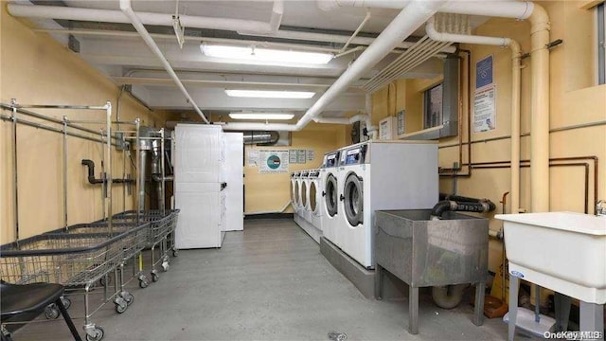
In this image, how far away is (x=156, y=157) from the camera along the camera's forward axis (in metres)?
4.39

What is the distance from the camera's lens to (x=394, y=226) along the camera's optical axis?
85.9 inches

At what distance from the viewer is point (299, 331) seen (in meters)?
2.01

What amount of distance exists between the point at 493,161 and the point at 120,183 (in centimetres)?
461

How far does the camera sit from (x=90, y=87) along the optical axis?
3.23 meters

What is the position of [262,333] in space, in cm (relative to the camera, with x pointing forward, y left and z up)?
(198, 29, -116)

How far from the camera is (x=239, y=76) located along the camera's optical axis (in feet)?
12.7

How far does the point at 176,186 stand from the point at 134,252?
164cm

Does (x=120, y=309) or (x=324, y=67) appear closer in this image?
(x=120, y=309)

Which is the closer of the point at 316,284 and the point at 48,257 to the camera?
the point at 48,257

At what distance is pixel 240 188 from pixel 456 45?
4.34 metres

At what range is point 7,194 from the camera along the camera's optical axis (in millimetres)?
2010

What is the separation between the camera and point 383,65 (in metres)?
3.40

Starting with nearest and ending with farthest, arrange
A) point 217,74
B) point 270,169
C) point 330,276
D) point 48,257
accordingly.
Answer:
point 48,257
point 330,276
point 217,74
point 270,169

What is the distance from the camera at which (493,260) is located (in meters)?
2.63

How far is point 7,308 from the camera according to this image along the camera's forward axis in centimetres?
136

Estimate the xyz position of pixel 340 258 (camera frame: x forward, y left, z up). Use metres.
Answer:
(3.12, -0.42, -0.98)

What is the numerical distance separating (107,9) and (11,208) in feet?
5.48

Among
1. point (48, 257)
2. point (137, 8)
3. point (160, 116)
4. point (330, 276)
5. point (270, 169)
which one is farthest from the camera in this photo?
point (270, 169)

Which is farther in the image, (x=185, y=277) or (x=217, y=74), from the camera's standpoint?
(x=217, y=74)

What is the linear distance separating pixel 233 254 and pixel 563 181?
3.63 metres

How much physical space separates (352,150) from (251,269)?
183 cm

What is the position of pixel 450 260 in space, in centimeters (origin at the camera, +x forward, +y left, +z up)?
(200, -106, -64)
